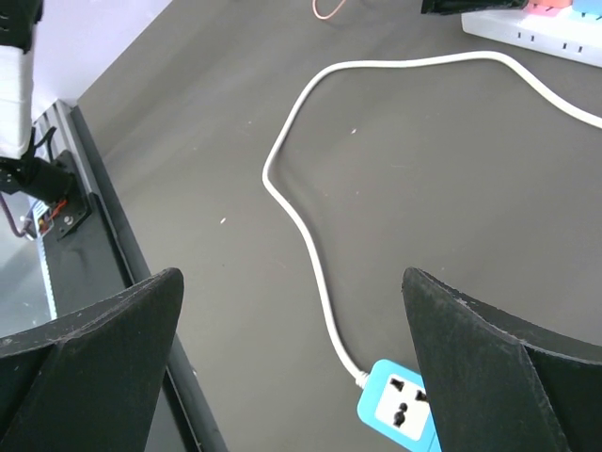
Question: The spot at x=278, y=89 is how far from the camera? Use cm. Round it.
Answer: That's 49 centimeters.

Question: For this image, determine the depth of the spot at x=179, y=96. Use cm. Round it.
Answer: Somewhere near 60 centimeters.

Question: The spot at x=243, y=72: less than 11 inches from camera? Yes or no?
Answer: No

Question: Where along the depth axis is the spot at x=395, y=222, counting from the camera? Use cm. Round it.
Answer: Approximately 35 centimeters.

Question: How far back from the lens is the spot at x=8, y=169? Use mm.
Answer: Its depth is about 523 millimeters.

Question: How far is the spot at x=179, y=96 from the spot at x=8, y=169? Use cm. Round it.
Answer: It's about 27 centimeters.

